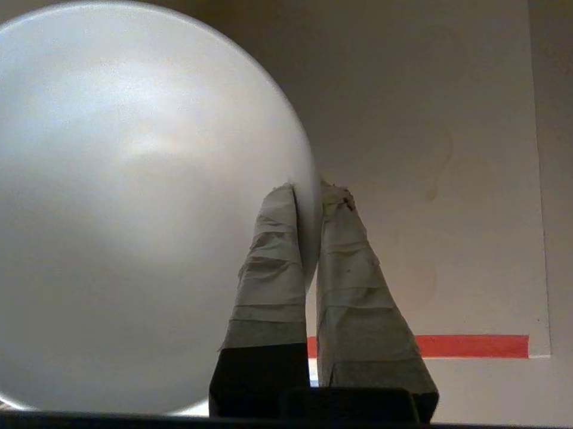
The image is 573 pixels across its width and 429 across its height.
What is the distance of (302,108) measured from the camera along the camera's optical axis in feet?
0.640

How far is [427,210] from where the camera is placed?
7.65 inches

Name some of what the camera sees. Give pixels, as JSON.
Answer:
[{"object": "dish", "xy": [93, 203]}]

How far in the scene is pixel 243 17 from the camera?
0.197m

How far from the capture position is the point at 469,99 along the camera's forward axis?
20.0 cm

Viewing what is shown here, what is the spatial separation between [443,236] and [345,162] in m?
0.061

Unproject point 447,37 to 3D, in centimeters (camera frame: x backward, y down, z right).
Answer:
(-20.2, -9.2, 8.3)

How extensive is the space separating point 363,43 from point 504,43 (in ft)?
0.249

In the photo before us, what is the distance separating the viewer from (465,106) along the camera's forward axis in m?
0.200

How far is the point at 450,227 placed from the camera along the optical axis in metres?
0.195

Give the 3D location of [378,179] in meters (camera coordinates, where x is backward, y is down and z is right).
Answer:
(-0.195, -0.018, 0.046)

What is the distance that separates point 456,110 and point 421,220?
0.196 feet

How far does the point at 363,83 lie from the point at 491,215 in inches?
3.69

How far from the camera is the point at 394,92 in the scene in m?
0.197

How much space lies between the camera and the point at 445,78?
0.656 ft
